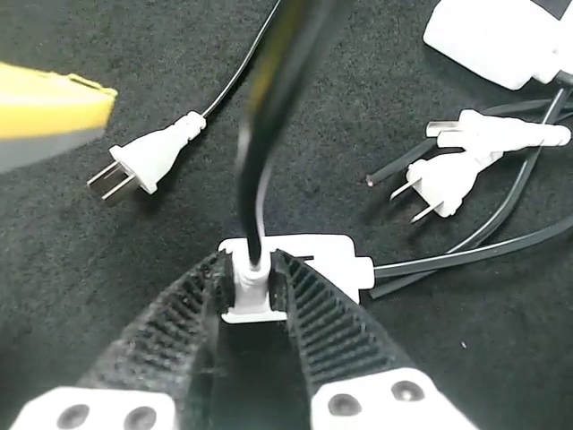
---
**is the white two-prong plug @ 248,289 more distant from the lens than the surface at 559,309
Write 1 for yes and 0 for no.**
0

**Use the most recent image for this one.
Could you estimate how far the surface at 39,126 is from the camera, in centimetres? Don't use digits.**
Eight centimetres

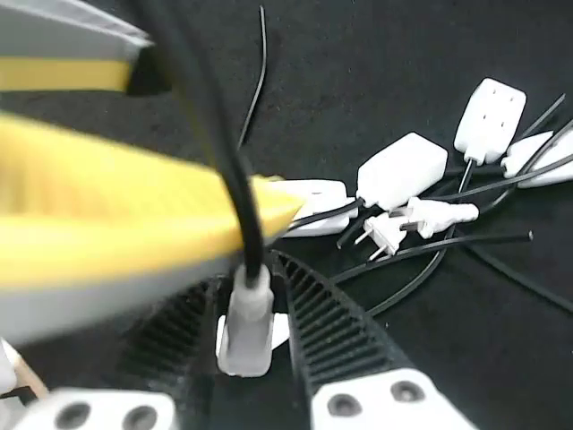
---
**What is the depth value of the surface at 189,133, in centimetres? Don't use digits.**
Twenty-six centimetres

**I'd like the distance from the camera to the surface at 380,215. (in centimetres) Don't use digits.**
Twenty-three centimetres

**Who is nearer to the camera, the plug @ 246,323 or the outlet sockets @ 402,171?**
The plug

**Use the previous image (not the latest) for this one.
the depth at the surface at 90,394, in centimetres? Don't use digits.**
Seven centimetres

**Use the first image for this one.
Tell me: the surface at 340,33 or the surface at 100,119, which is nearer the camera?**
The surface at 100,119

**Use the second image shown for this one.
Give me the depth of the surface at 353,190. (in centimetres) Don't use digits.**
Twenty-five centimetres

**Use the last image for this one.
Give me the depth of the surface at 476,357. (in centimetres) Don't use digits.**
Twenty-two centimetres

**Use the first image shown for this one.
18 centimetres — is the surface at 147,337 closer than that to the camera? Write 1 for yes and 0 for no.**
1

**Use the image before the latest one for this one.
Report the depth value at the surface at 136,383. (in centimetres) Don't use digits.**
Eight centimetres

